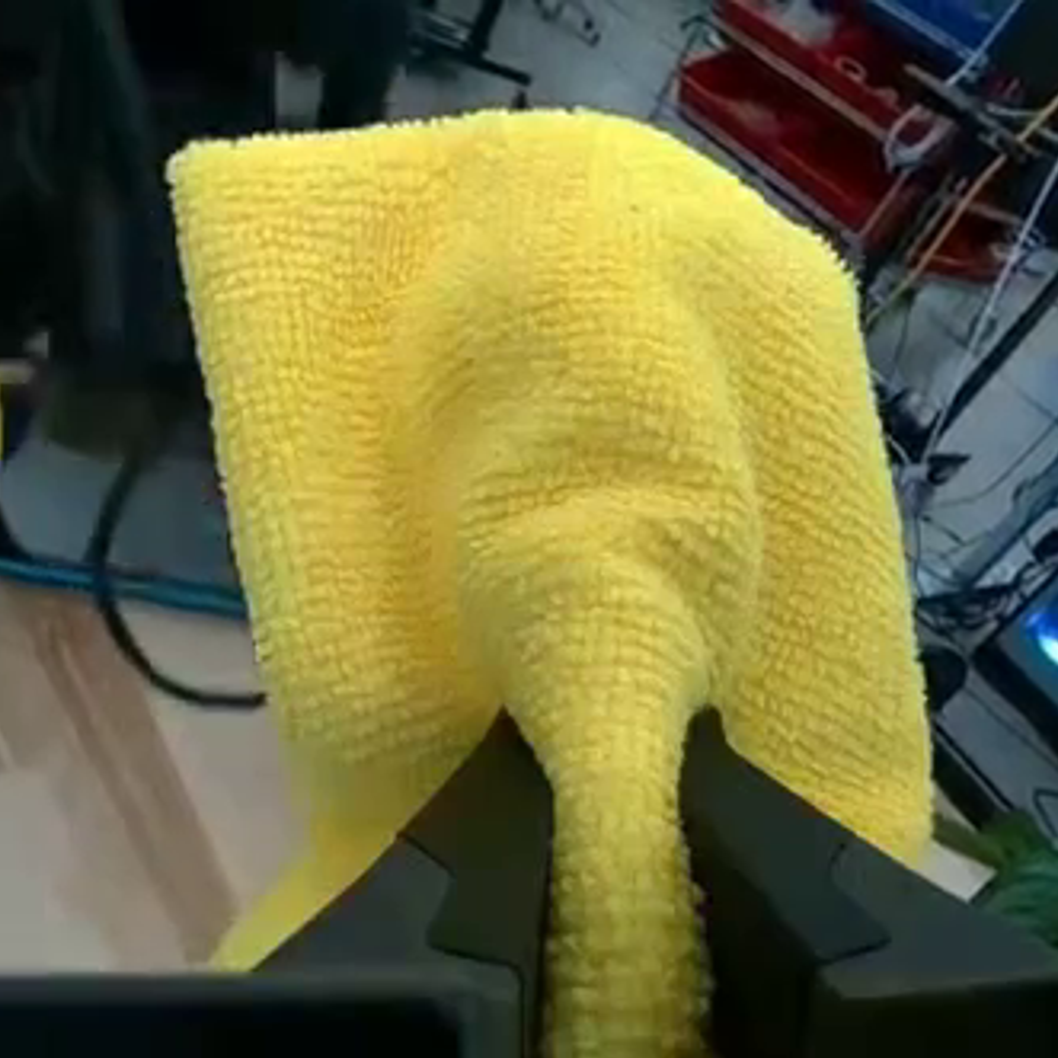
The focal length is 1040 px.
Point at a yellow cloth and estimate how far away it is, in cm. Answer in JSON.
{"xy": [560, 493], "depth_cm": 9.8}
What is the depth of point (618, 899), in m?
0.08
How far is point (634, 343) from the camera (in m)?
0.10
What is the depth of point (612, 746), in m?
0.08
